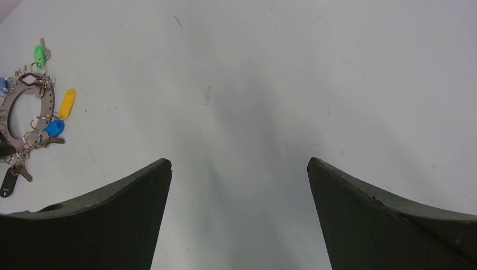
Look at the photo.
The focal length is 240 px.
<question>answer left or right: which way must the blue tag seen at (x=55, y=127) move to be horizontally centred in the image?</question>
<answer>right</answer>
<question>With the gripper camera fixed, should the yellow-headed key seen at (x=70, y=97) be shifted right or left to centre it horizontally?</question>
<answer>right</answer>
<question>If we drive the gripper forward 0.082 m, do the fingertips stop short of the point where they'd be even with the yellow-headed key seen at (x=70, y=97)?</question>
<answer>yes</answer>
